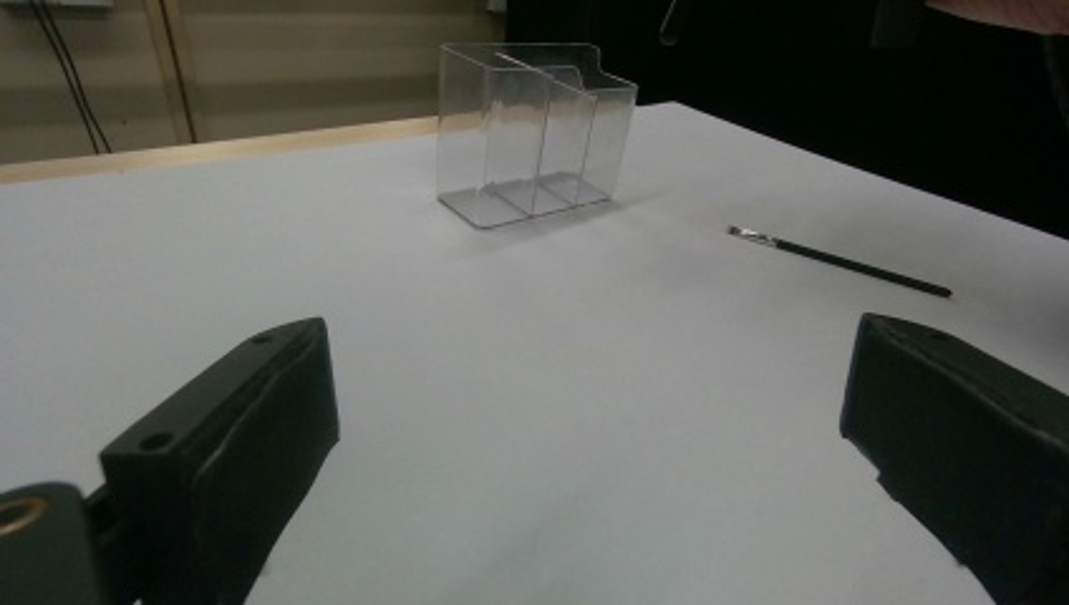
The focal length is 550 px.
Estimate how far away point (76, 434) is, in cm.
18.8
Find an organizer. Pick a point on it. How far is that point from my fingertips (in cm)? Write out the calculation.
Where the fingertips would meet: pixel (584, 334), depth ≈ 11.2 cm
Organizer: pixel (535, 109), depth ≈ 32.3 cm
Forward = object depth - fingertip depth = 32.3 - 11.2 = 21.1 cm
Right of the fingertips ≈ -0.9 cm
Down from the fingertips ≈ -12.0 cm
Distance = sqrt(forward^2 + right^2 + down^2) = sqrt(21.1^2 + (-0.9)^2 + (-12.0)^2) = 24.3 cm
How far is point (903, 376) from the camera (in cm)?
7.9
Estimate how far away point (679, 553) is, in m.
0.182
